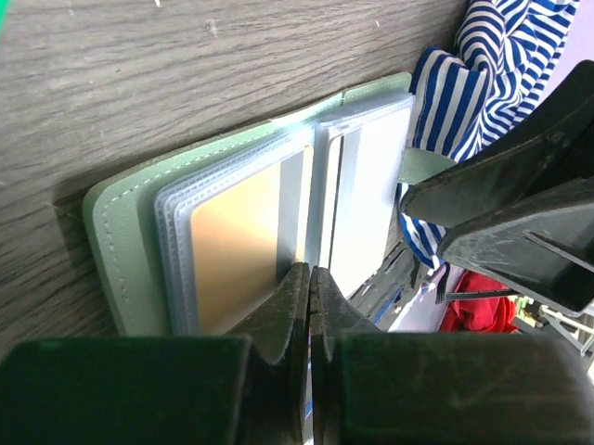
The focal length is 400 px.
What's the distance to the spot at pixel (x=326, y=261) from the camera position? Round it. 6 inches.
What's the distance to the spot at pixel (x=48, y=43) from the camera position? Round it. 3 inches.
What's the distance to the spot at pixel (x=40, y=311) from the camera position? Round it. 3 inches.
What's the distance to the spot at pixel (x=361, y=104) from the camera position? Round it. 6 inches.
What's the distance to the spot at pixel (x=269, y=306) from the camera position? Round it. 4 inches.
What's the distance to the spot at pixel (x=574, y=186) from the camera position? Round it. 6 inches.
